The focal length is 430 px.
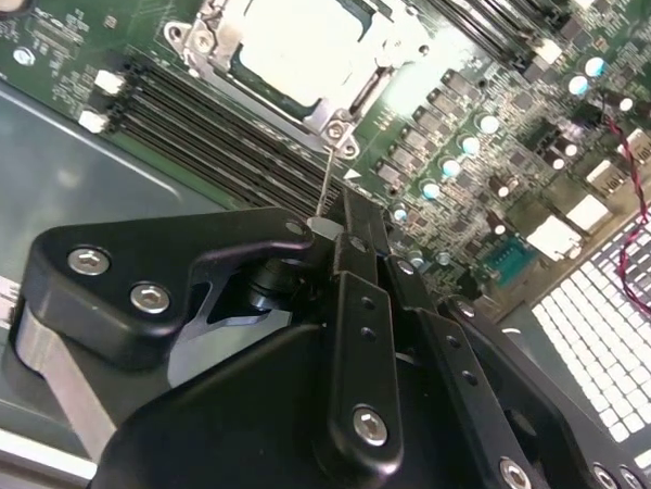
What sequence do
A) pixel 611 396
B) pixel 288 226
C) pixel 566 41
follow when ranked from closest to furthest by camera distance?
1. pixel 288 226
2. pixel 611 396
3. pixel 566 41

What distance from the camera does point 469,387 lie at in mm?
81

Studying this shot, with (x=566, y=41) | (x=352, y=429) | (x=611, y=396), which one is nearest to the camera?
(x=352, y=429)

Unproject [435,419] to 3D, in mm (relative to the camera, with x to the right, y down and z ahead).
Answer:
(20, 32, 78)

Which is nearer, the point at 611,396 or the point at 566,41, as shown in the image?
the point at 611,396

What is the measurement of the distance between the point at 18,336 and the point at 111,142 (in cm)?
16.1

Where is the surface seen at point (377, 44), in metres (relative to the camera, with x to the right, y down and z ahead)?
(0.023, -0.088, 0.186)

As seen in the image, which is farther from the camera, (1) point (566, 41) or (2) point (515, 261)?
(2) point (515, 261)

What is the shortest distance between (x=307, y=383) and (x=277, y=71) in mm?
154

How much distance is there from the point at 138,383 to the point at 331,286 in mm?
46

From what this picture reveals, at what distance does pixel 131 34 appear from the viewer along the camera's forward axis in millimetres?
188

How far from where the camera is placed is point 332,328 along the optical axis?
84mm

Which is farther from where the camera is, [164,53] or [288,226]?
[164,53]

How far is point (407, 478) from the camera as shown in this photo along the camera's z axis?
6.5cm

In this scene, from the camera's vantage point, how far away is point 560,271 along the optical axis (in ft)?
0.708

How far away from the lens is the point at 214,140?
0.211 meters

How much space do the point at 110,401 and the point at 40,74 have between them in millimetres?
195

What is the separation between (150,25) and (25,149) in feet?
0.288

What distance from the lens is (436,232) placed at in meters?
0.241

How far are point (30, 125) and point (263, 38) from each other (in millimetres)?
119

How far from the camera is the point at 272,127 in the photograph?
209 millimetres

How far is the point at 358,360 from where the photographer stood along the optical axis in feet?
0.246

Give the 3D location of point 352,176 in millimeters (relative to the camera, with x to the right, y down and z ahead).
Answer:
(14, -35, 224)
